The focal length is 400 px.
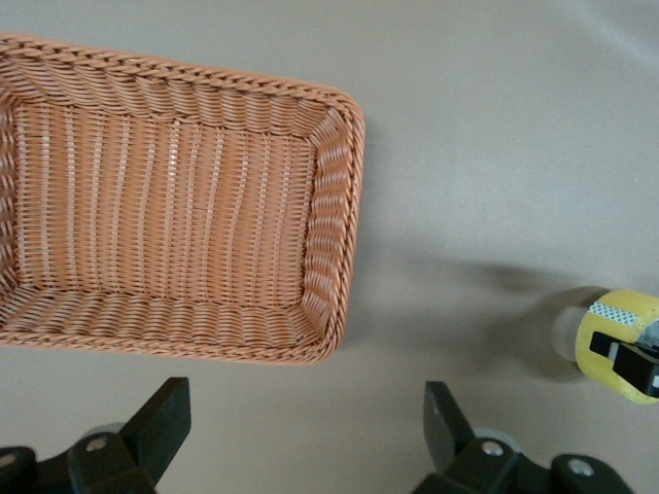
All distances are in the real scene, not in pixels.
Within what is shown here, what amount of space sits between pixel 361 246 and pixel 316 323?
0.313 ft

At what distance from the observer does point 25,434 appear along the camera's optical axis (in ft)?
1.30

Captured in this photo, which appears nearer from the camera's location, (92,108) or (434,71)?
(92,108)

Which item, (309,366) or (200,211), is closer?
(200,211)

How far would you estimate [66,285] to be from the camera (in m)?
0.38

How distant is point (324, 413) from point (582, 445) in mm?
327

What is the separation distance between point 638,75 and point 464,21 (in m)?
0.21

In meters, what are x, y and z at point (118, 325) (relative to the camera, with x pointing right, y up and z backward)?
(-0.192, -0.067, -0.356)

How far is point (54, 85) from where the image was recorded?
1.112 ft

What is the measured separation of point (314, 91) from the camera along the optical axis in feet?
1.09

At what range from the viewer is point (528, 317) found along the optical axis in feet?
1.50

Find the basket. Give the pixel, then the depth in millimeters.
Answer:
(340, 206), 356 millimeters

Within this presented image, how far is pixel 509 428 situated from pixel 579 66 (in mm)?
417

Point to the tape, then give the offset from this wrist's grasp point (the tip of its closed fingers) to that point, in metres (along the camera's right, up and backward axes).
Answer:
(607, 344), offset (0.297, -0.035, -0.249)

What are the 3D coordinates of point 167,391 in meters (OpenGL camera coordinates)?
(-0.057, -0.048, -0.137)

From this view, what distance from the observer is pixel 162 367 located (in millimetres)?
406

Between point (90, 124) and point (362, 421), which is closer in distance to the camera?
point (90, 124)

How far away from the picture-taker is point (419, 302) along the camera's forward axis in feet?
1.43

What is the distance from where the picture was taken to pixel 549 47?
16.52 inches
